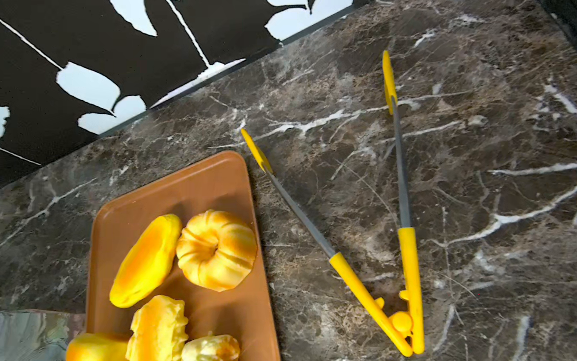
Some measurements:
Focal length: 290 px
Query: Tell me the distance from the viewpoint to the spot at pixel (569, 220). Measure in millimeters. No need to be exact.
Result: The spot at pixel (569, 220) sits about 262 mm away.
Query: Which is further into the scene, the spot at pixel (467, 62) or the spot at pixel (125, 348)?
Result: The spot at pixel (467, 62) lies farther out.
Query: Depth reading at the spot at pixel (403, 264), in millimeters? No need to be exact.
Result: Depth: 263 mm.
